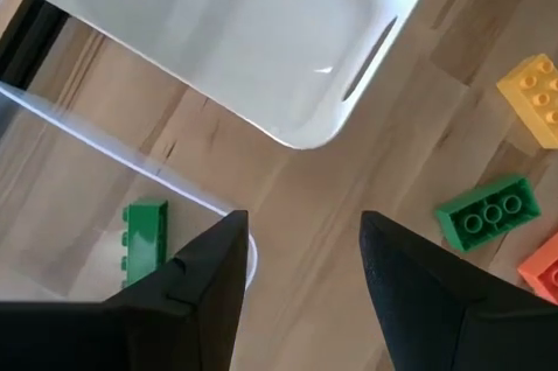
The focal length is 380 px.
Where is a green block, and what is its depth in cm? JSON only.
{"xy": [497, 207], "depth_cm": 26.9}
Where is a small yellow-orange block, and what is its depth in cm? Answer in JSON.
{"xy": [542, 97], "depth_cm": 26.8}
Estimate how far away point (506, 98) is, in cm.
28.7
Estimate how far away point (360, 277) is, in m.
0.288
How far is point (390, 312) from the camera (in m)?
0.087
